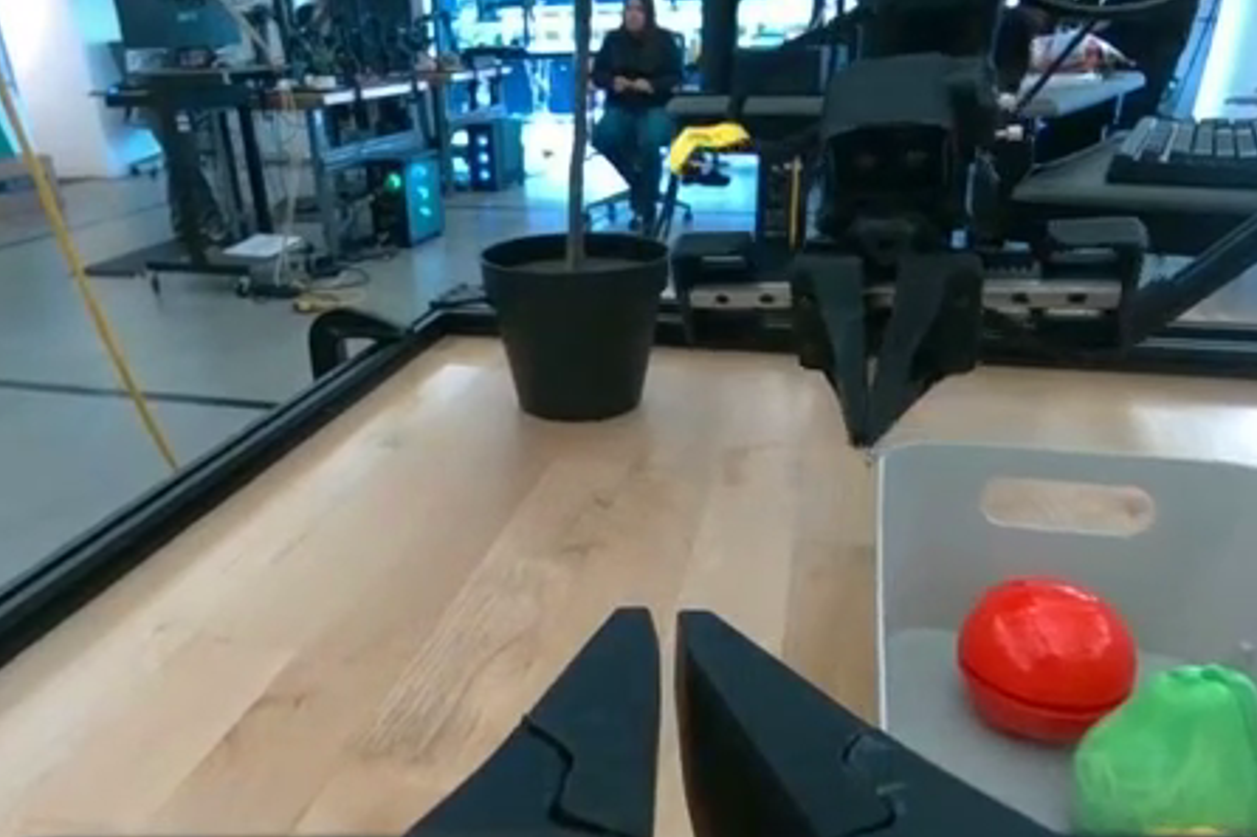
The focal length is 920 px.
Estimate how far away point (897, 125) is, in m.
0.334
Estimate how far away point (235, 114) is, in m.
4.030
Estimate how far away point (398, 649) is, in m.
0.367
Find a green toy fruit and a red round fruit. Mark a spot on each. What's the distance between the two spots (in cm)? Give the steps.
Green toy fruit: at (1179, 770), depth ≈ 23.2 cm
Red round fruit: at (1047, 649), depth ≈ 29.2 cm
Difference in the image plane ≈ 2.2 cm
Depth difference = 29.2 - 23.2 = 6.0 cm
Distance = √(difference in the image plane² + depth difference²) = √(2.2² + 6.0²) = 6.4 cm
